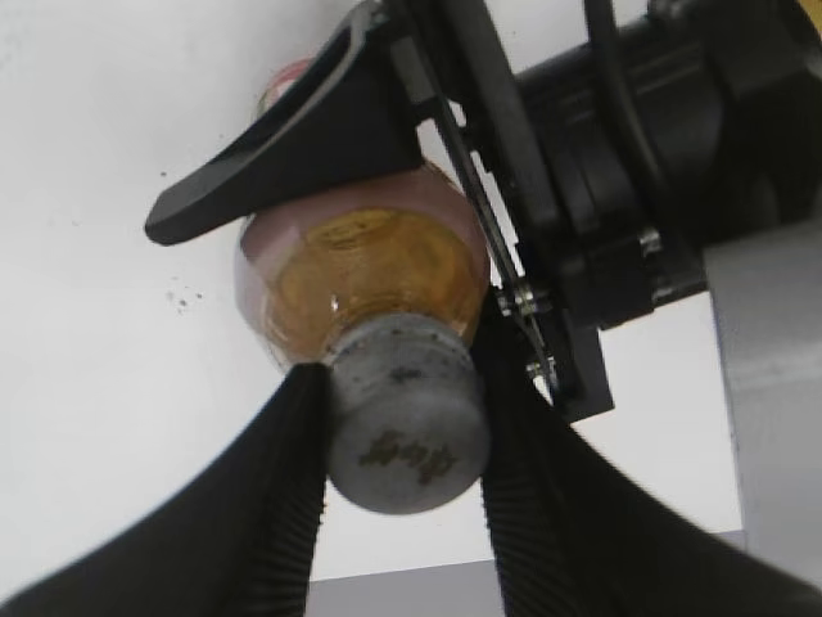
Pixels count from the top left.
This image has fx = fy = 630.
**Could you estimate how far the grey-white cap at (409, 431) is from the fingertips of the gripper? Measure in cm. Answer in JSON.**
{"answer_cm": 2.0}

